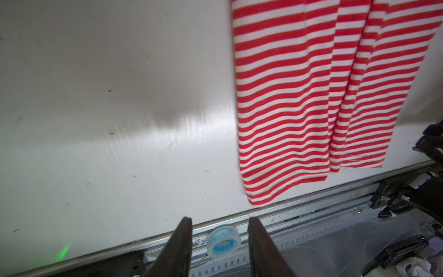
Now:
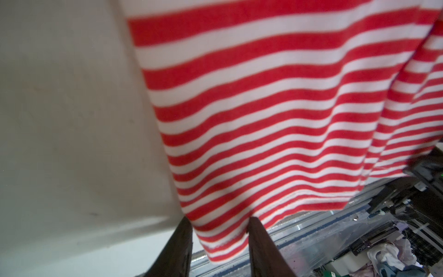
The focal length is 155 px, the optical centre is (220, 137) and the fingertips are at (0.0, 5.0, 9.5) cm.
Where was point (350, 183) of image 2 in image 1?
[324, 162]
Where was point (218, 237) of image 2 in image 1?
[257, 188]
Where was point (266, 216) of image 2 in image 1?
[281, 184]
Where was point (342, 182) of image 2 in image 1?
[319, 163]
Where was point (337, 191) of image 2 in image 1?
[318, 169]
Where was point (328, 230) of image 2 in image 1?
[335, 219]
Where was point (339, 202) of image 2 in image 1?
[321, 177]
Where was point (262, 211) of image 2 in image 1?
[279, 180]
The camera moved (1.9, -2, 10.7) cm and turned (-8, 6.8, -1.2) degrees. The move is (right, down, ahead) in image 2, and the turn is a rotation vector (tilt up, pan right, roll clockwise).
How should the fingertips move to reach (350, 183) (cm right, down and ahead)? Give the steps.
Match in image 1: (324, 162)
Lens distortion: small
Corrected for the turn = (324, 162) rotated by (8, -6.8, 1.2) degrees = (298, 141)
Disparity in x = 298 − 350 = -52 px
Pixels from centre = 298 − 220 = 78 px
Depth = (focal length × move right − pixels from centre × move ahead) / disparity = (155 × 1.9 − 78 × 10.7) / (-52) = (294.5 − 834.6) / (-52) = -540.1 / (-52) = 10.4 cm
Right of the camera ≈ 8.7 cm
Down from the camera ≈ 2.9 cm
From the fingertips = (right, down, depth) − fingertips = (8.7, 2.9, 10.4) − (0.0, 5.0, 9.5) = (8.7, -2.1, 0.9) cm
Between the fingers? no
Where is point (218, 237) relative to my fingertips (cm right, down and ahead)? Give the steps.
Match in image 1: (257, 188)
Lens distortion: small
Corrected for the turn = (257, 188) rotated by (8, -6.8, 1.2) degrees = (236, 165)
Disparity in y = 165 − 237 = -72 px
Pixels from centre = 165 − 137 = 28 px
Depth = (focal length × move down − pixels from centre × move ahead) / disparity = (155 × (-2) − 28 × 10.7) / (-72) = (-310 − 299.6) / (-72) = -609.6 / (-72) = 8.5 cm
Right of the camera ≈ -0.1 cm
Down from the camera ≈ 5.1 cm
From the fingertips = (right, down, depth) − fingertips = (-0.1, 5.1, 8.5) − (0.0, 5.0, 9.5) = (-0.1, 0.1, -1.0) cm
Between the fingers? yes
